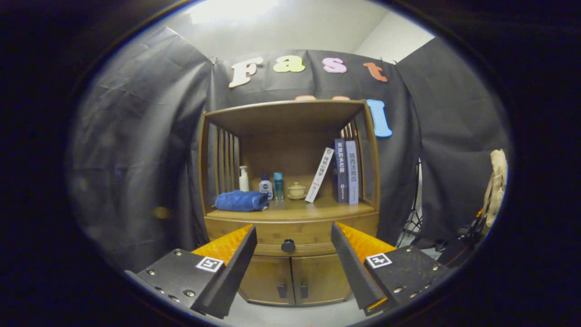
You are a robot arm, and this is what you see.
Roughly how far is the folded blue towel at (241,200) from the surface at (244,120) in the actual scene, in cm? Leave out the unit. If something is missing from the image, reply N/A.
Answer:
33.1
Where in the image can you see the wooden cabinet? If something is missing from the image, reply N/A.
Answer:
(290,272)
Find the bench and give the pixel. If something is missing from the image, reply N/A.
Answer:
N/A
